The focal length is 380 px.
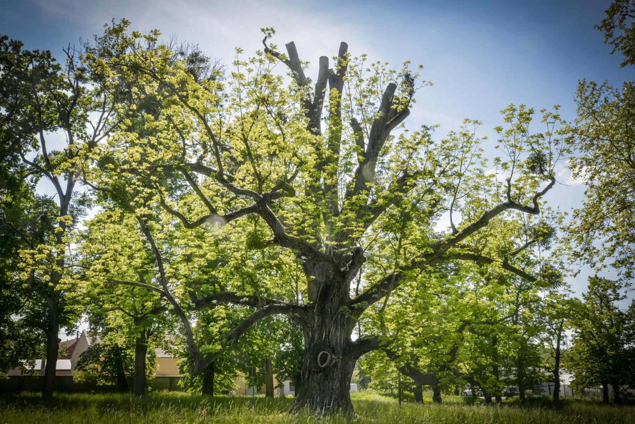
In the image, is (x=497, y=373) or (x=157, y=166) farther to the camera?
(x=497, y=373)

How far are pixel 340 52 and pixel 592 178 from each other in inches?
433

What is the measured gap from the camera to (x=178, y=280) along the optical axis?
543 inches

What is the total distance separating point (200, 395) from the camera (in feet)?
68.1

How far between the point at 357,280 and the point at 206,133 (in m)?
7.69

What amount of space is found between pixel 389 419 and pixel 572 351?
76.5 ft

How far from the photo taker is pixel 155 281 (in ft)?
62.1

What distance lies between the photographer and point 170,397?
66.3 feet

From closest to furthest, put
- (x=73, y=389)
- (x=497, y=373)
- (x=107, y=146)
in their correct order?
1. (x=107, y=146)
2. (x=497, y=373)
3. (x=73, y=389)

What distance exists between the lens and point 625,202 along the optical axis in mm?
13578

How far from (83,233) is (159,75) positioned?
7.14 m

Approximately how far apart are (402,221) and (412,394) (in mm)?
29436

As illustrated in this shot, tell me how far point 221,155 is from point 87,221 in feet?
16.0

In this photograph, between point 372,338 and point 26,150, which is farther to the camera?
point 26,150

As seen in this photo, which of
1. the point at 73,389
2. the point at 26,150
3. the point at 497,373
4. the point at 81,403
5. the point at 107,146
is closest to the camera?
the point at 107,146

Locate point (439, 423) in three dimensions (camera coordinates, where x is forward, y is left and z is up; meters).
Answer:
(9.37, -3.02, -5.24)

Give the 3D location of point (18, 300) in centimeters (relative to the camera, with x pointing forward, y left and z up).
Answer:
(1831, 1453, -430)

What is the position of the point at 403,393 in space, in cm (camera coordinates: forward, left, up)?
(3084, -703, -1484)

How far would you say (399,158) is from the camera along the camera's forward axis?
1220cm

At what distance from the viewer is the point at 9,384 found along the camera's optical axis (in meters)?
26.7

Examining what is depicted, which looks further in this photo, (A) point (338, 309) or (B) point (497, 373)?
(B) point (497, 373)

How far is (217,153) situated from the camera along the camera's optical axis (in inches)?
368

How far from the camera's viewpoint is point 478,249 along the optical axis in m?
14.2
